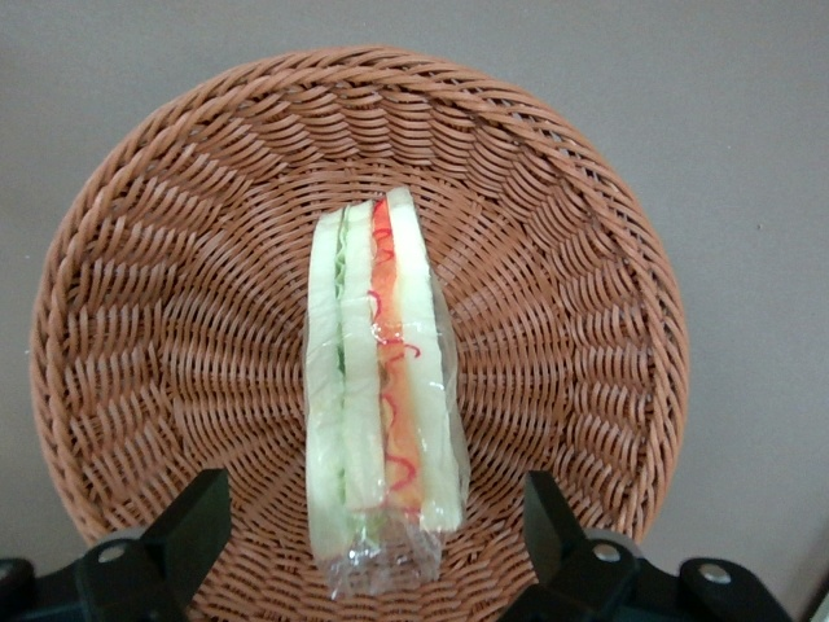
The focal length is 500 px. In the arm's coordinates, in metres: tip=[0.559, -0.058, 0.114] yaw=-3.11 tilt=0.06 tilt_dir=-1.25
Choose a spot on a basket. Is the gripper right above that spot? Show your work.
Basket: at (169, 311)
Going straight down, the gripper lands at: (380, 478)
Gap right in the image: about -0.120 m
Gap up in the image: about 0.047 m
Image right, in the arm's axes = (cos(yaw), sin(yaw)) = (cos(-3.11), sin(-3.11)) = (-1.000, -0.032)
Image up, in the arm's axes = (-sin(yaw), cos(yaw)) = (0.032, -1.000)
Move = gap right * image right + gap up * image up = -0.120 * (-1.000, -0.032) + 0.047 * (0.032, -1.000) = (0.122, -0.043) m
Target = tip + move = (0.559, -0.058) + (0.122, -0.043) = (0.681, -0.101) m
Length of the move = sqrt(0.122^2 + (-0.043)^2) = 0.129 m
Lined up (within 0.02 m)? 0.129 >= 0.02, so no
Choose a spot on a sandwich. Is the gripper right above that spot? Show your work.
Sandwich: at (382, 389)
Going straight down, the gripper lands at: (380, 478)
Gap right in the image: about 0.001 m
Gap up in the image: about 0.028 m
Image right, in the arm's axes = (cos(yaw), sin(yaw)) = (cos(-3.11), sin(-3.11)) = (-1.000, -0.032)
Image up, in the arm's axes = (-sin(yaw), cos(yaw)) = (0.032, -1.000)
Move = gap right * image right + gap up * image up = 0.001 * (-1.000, -0.032) + 0.028 * (0.032, -1.000) = (0.000, -0.028) m
Target = tip + move = (0.559, -0.058) + (0.000, -0.028) = (0.559, -0.086) m
Length of the move = sqrt(0.000^2 + (-0.028)^2) = 0.028 m
Lined up (within 0.02 m)? 0.028 >= 0.02, so no
